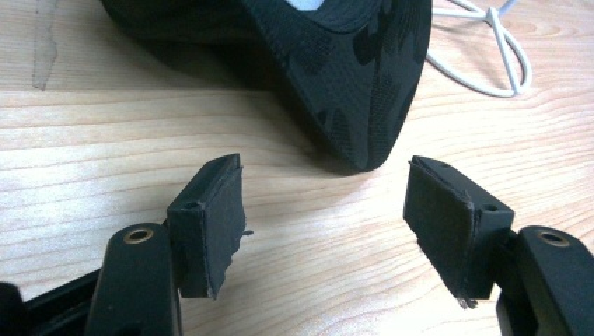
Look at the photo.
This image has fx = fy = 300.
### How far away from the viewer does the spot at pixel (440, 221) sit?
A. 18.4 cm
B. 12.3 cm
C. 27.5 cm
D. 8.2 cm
D. 8.2 cm

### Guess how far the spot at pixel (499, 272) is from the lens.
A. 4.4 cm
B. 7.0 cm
B. 7.0 cm

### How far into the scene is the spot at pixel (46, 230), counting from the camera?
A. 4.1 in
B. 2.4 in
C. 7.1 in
A. 4.1 in

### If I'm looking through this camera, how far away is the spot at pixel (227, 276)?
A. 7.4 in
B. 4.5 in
B. 4.5 in

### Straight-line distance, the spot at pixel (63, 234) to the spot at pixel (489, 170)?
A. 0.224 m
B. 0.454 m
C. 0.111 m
A. 0.224 m

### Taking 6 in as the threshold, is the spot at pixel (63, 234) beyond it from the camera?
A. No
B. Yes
A. No

